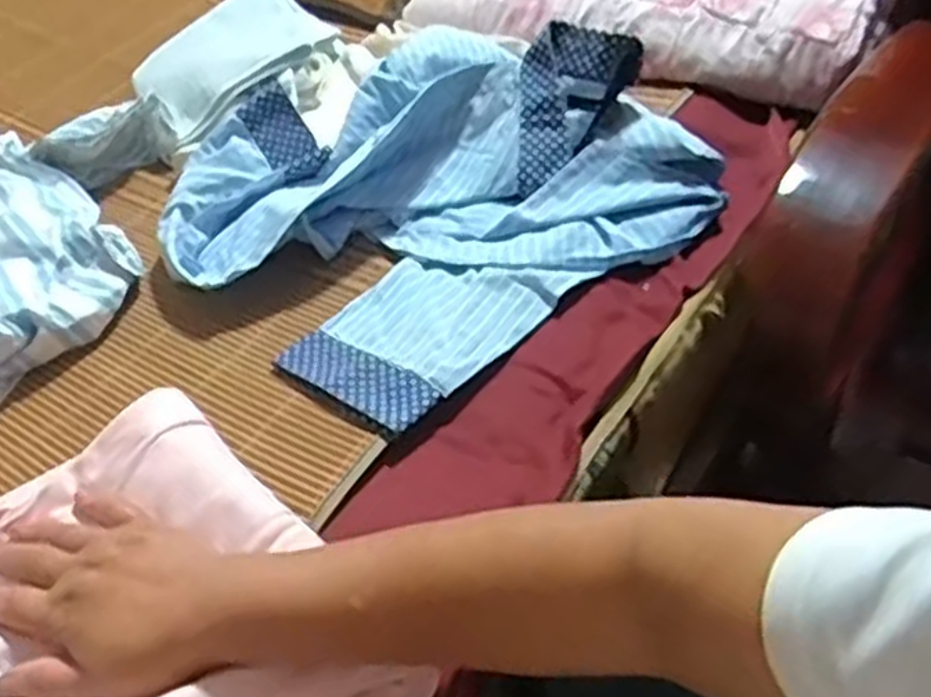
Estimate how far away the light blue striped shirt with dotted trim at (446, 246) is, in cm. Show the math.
Edges: (284, 370), (673, 121)
Real size ≈ 37.3 cm
Size in pixels = √((673 − 284)² + (370 − 121)²) = 462 px
Focal length ≈ 940 px
Distance = focal length × real size / size in pixels = 940 × 37.3 / 462 = 75.9 cm
